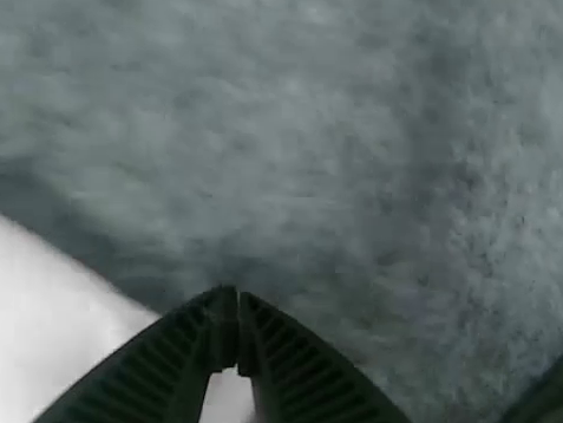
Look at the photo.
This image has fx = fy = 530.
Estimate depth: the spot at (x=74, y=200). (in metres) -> 0.124 m
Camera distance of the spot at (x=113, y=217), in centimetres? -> 12.7 cm
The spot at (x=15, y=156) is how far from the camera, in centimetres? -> 12.1 cm
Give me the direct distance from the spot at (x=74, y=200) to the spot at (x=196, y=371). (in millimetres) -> 51 mm
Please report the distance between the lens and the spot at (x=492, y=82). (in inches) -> 6.2 in
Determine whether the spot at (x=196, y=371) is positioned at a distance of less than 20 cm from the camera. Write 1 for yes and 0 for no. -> 1
